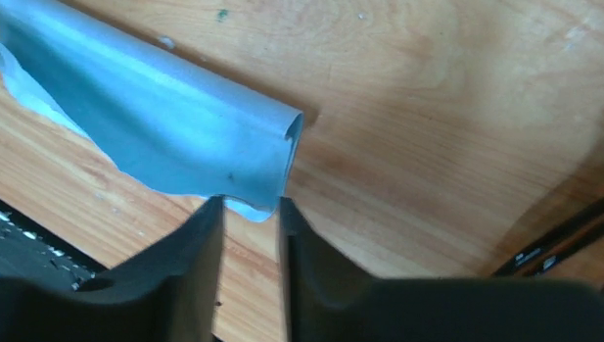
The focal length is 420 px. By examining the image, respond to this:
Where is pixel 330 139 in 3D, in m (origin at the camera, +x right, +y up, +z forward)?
(0.009, 0.011, 0.144)

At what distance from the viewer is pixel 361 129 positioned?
0.455 feet

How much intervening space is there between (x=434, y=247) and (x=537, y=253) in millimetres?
31

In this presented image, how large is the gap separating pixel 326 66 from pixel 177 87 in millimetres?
53

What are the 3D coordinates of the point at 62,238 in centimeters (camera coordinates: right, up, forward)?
(-13.5, -3.8, 22.7)

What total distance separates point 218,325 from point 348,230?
98mm

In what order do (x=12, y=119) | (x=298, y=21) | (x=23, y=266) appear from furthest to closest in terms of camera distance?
1. (x=23, y=266)
2. (x=12, y=119)
3. (x=298, y=21)

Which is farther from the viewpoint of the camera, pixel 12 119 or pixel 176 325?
pixel 12 119

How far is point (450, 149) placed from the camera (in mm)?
132

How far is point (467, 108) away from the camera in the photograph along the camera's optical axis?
0.125 m

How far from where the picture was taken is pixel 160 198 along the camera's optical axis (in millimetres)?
185

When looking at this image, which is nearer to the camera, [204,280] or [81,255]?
[204,280]

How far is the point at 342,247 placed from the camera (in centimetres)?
16.4

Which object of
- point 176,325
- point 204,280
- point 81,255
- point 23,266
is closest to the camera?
point 176,325

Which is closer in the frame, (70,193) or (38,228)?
(70,193)

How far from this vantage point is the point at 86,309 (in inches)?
1.64

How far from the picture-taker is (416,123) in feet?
0.433

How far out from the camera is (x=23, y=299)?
3.3 centimetres

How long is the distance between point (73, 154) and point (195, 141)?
7.5 cm

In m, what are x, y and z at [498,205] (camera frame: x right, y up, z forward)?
(0.060, -0.010, 0.136)

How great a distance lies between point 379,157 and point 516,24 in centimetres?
5.4

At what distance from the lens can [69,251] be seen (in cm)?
23.4

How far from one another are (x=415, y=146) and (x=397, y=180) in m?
0.014
